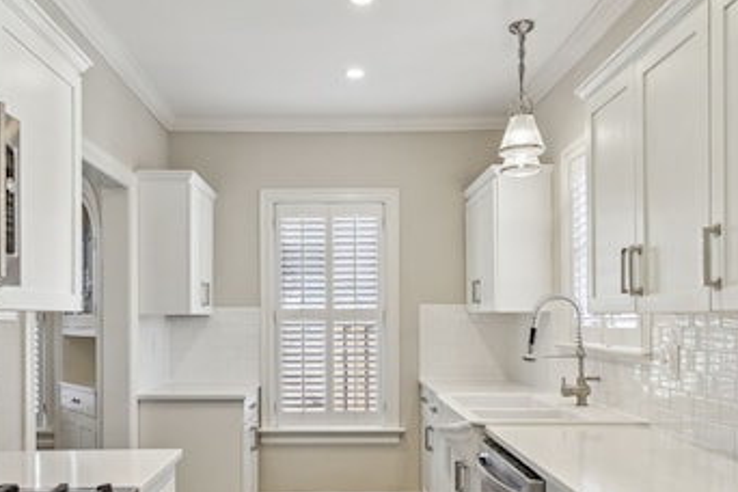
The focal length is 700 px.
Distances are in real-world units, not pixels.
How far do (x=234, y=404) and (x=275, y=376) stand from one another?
84cm

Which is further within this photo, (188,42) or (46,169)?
(188,42)

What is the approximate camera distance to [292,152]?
196 inches

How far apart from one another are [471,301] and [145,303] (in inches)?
83.1

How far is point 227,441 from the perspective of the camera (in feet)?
13.0

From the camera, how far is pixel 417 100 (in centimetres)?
462

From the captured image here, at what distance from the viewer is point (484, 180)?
14.1 feet

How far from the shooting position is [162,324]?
183 inches

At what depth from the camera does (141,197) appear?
417 centimetres

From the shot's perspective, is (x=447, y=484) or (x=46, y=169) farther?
(x=447, y=484)

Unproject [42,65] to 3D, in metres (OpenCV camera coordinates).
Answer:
(-0.94, -0.51, 2.03)

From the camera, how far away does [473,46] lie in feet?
12.4

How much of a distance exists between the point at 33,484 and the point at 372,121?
362 cm

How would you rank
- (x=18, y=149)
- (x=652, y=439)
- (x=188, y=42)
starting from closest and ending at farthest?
(x=18, y=149) < (x=652, y=439) < (x=188, y=42)

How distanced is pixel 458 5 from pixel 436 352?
7.81ft

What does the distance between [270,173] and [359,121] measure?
71 centimetres

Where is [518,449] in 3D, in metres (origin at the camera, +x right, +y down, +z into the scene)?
(0.48, 0.66, 2.25)

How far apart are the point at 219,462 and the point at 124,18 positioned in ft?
7.89

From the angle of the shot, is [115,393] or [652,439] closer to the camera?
[652,439]

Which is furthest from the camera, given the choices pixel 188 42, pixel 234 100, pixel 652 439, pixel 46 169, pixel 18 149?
pixel 234 100

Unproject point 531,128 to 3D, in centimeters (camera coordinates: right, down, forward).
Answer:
(67, -48, 304)

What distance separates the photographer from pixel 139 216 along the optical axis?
4.16m

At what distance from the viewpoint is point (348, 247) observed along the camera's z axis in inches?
195
